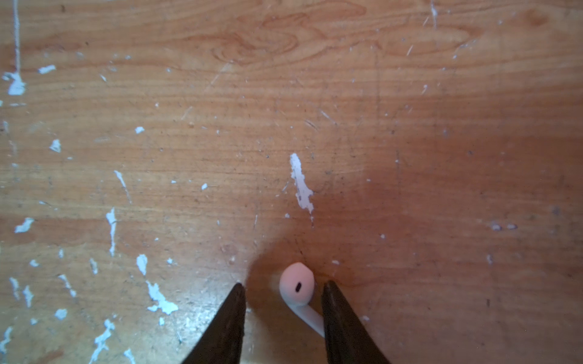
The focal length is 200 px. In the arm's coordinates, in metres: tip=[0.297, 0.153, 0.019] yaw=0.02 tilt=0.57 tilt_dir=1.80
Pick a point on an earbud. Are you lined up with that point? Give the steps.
Earbud: pixel (296, 281)
Spot straight below the gripper: (282, 291)
Error right in the picture: about 0.006 m
Error up in the picture: about 0.005 m
Picture right, in the arm's axes = (cos(yaw), sin(yaw)) = (cos(0.02), sin(0.02)) = (1.000, 0.020)
Picture up, in the arm's axes = (-sin(yaw), cos(yaw)) = (-0.020, 1.000)
Move = error right * picture right + error up * picture up = 0.006 * (1.000, 0.020) + 0.005 * (-0.020, 1.000) = (0.006, 0.005) m
Goal = tip + move = (0.297, 0.153) + (0.006, 0.005) = (0.303, 0.158) m
Length of the move = sqrt(0.006^2 + 0.005^2) = 0.008 m
Lined up (within 0.02 m)? 0.008 < 0.02, so yes
